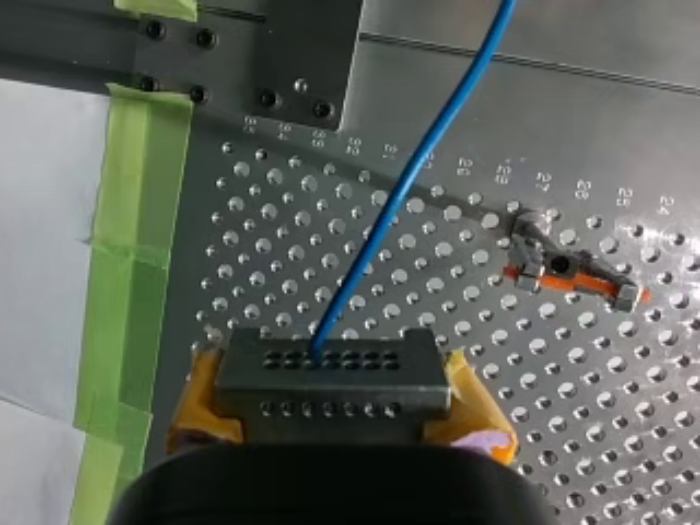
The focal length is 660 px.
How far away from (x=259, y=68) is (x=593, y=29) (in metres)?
0.170

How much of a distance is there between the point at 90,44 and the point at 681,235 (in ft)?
1.110

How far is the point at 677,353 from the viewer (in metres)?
0.347

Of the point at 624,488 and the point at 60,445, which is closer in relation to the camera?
the point at 624,488

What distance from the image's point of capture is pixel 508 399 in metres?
0.365

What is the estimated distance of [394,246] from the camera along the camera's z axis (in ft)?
1.190

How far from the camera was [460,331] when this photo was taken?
0.368 metres

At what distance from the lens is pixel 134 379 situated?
40.3cm

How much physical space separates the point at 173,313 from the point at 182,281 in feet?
0.070

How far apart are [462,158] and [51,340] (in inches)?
10.82

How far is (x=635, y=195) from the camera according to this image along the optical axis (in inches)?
13.35

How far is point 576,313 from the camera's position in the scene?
13.87 inches

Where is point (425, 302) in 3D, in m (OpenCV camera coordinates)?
(0.042, 0.022, 0.365)

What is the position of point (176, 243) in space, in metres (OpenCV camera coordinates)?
(-0.103, -0.011, 0.384)

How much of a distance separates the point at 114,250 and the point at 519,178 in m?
0.236

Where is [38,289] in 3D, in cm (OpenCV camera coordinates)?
(-19.5, 1.7, 40.6)

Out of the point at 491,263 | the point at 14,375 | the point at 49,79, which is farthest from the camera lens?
the point at 14,375

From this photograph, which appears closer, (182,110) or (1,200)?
(182,110)

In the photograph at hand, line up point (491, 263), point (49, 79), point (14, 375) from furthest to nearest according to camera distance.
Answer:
point (14, 375) > point (49, 79) > point (491, 263)

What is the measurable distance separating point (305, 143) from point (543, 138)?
125 mm

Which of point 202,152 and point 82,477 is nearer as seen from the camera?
point 202,152

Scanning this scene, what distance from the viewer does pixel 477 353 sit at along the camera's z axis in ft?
1.205

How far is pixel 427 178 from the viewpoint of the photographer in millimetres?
355
